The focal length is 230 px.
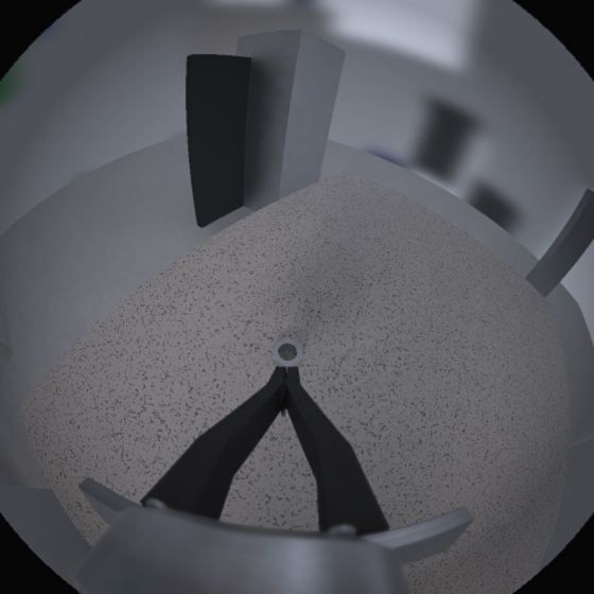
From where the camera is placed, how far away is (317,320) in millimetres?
237

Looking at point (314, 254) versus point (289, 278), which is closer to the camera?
point (289, 278)

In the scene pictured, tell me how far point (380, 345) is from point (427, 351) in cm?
6.4

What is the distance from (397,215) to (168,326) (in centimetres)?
45.3

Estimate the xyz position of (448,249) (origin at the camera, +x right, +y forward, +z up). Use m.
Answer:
(0.303, 0.382, 0.095)

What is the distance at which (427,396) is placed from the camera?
19.4 centimetres

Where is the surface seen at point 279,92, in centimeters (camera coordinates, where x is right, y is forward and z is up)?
(-10.0, 93.2, 116.6)

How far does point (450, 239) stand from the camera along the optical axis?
1.359 ft

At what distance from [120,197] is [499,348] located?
2.81 m

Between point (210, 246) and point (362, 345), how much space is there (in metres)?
0.23

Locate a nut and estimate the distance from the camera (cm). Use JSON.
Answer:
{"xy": [290, 347], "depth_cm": 20.6}

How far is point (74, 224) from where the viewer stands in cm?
138.9

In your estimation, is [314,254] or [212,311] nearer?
[212,311]

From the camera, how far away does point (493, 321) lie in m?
0.28

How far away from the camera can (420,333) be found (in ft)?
0.80

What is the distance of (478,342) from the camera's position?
24.7 cm

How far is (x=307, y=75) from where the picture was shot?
87.5cm

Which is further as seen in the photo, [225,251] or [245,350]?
[225,251]
